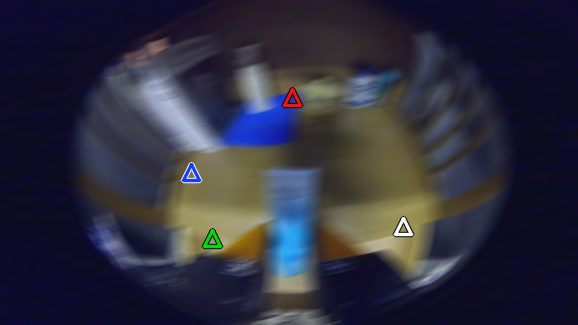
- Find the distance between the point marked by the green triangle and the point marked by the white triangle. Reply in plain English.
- Straight line: 317 mm.
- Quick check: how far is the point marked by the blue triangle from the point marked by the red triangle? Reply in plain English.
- Straight line: 290 mm.
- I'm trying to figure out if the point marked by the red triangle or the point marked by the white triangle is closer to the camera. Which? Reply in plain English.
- The point marked by the white triangle is nearer the lens.
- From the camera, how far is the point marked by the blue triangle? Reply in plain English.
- About 244 mm from the camera.
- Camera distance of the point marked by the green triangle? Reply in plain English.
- Roughly 181 mm from the viewpoint.
